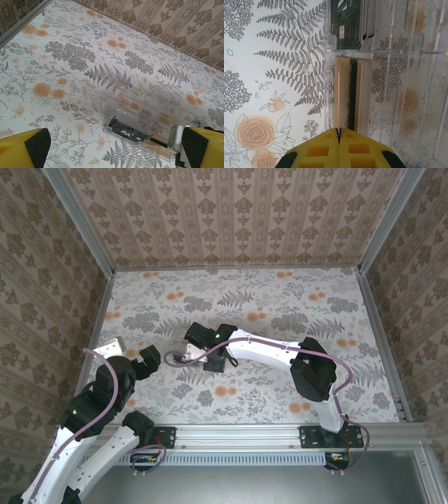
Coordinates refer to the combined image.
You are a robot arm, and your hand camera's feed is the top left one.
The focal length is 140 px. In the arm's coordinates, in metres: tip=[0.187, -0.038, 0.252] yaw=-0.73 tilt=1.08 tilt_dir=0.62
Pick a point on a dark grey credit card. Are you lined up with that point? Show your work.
Dark grey credit card: pixel (131, 133)
Going straight down, the gripper lands at: (72, 160)
Error right in the picture ~ 0.121 m
Error up in the picture ~ 0.058 m
Picture right, in the arm's axes = (cos(yaw), sin(yaw)) = (cos(-0.73), sin(-0.73)) = (0.745, -0.667)
Picture up, in the arm's axes = (-sin(yaw), cos(yaw)) = (0.667, 0.745)
Move = error right * picture right + error up * picture up = 0.121 * (0.745, -0.667) + 0.058 * (0.667, 0.745) = (0.129, -0.037) m
Goal = tip + move = (0.187, -0.038) + (0.129, -0.037) = (0.316, -0.075) m
Length of the move = sqrt(0.129**2 + (-0.037)**2) = 0.134 m
Lined up (within 0.02 m)? 0.134 >= 0.02, so no
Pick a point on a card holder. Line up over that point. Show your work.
Card holder: pixel (150, 108)
Going straight down, the gripper lands at: (72, 160)
Error right in the picture ~ 0.214 m
Error up in the picture ~ 0.147 m
Picture right, in the arm's axes = (cos(yaw), sin(yaw)) = (cos(-0.73), sin(-0.73)) = (0.745, -0.667)
Picture up, in the arm's axes = (-sin(yaw), cos(yaw)) = (0.667, 0.745)
Move = error right * picture right + error up * picture up = 0.214 * (0.745, -0.667) + 0.147 * (0.667, 0.745) = (0.257, -0.033) m
Goal = tip + move = (0.187, -0.038) + (0.257, -0.033) = (0.444, -0.071) m
Length of the move = sqrt(0.257**2 + (-0.033)**2) = 0.259 m
Lined up before the move (within 0.02 m)? 0.259 >= 0.02, so no
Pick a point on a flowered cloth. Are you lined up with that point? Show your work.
Flowered cloth: pixel (70, 56)
Going straight down, the gripper lands at: (72, 160)
Error right in the picture ~ -0.052 m
Error up in the picture ~ 0.283 m
Picture right, in the arm's axes = (cos(yaw), sin(yaw)) = (cos(-0.73), sin(-0.73)) = (0.745, -0.667)
Picture up, in the arm's axes = (-sin(yaw), cos(yaw)) = (0.667, 0.745)
Move = error right * picture right + error up * picture up = -0.052 * (0.745, -0.667) + 0.283 * (0.667, 0.745) = (0.150, 0.246) m
Goal = tip + move = (0.187, -0.038) + (0.150, 0.246) = (0.337, 0.208) m
Length of the move = sqrt(0.150**2 + 0.246**2) = 0.288 m
Lined up (within 0.02 m)? 0.288 >= 0.02, so no
